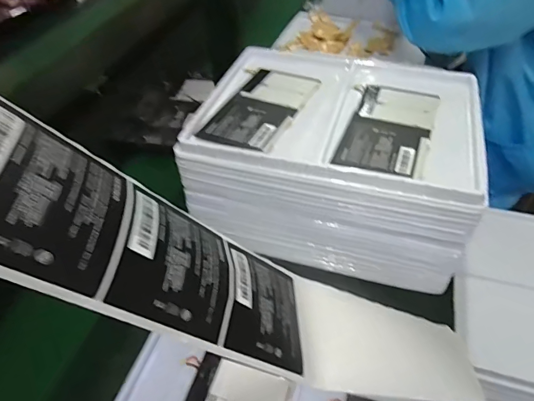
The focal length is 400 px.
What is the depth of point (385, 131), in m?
0.458
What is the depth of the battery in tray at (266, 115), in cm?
50.0
